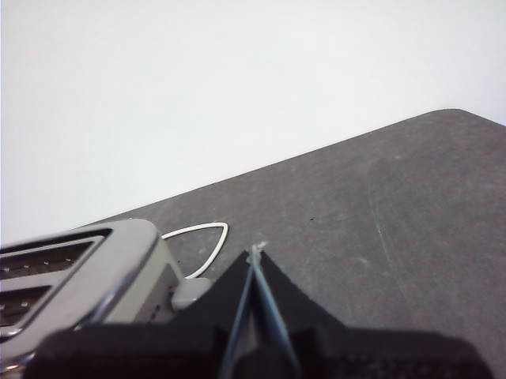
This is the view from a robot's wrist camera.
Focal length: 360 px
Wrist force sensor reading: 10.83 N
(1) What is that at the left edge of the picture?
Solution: It is a silver-grey, box-like appliance with rounded edges and slots in its top, perhaps a toaster.
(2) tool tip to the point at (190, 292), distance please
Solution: 0.163 m in a straight line.
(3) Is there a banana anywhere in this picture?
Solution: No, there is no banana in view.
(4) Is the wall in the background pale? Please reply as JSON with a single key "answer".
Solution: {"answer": "yes"}
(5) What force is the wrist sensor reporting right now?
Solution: 10.83 N
